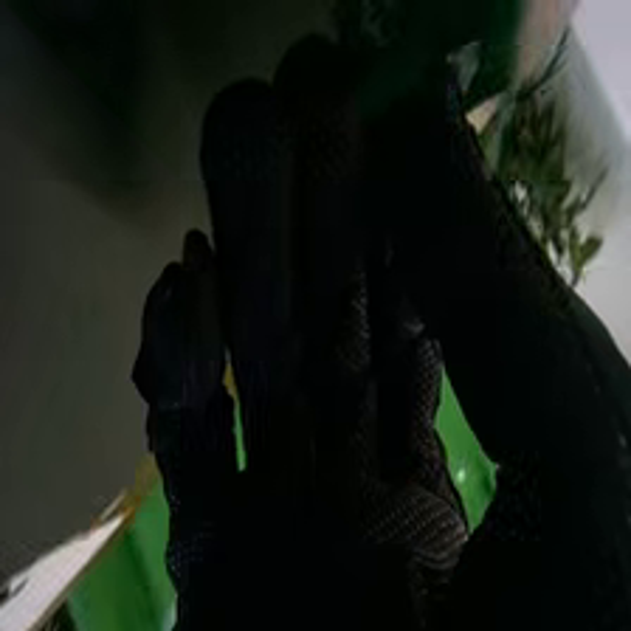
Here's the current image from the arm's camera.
the leafy green sprig at x=542, y=170 depth from viewpoint - 2.6 m.
the spot at x=564, y=195 z-depth - 2.6 m.
the spot at x=607, y=263 / the spot at x=567, y=173 distance - 0.5 m.
viewer distance to the spot at x=564, y=190 - 2.6 m.
